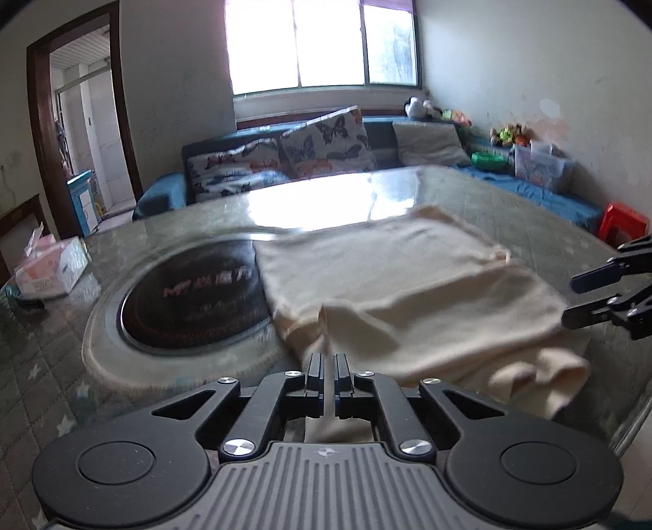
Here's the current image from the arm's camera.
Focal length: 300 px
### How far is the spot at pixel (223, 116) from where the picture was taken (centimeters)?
179.0 cm

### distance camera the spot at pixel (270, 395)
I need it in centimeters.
8.7 cm

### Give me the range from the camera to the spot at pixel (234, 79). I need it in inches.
86.8 in

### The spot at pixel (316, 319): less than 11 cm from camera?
Nope

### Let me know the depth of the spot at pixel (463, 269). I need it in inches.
12.0 in

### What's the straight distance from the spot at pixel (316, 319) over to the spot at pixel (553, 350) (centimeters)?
19.2 cm

